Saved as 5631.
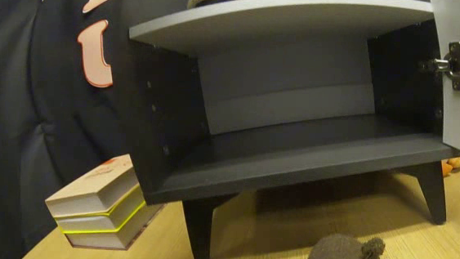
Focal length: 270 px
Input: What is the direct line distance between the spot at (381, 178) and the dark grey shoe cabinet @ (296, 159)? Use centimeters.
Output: 25.6 cm
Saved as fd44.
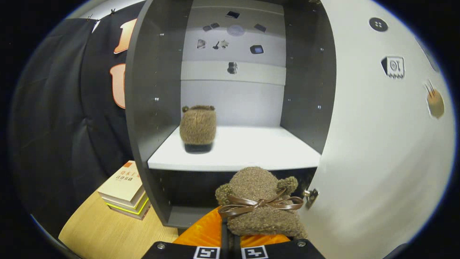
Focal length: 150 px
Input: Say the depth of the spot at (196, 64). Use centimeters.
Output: 44.3 cm
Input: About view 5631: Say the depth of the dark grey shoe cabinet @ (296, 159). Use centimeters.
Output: 28.5 cm
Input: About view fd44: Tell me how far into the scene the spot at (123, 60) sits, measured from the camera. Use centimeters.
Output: 54.0 cm
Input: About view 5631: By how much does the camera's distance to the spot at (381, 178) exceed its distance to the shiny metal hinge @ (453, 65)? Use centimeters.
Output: 22.9 cm
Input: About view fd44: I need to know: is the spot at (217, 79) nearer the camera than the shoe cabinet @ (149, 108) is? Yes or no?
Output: no
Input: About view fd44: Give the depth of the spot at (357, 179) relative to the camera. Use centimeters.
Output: 15.8 cm
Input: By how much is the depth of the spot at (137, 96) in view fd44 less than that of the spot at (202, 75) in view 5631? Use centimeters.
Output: 31.8 cm
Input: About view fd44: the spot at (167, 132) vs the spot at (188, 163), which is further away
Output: the spot at (167, 132)
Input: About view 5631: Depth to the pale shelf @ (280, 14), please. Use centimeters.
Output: 27.0 cm
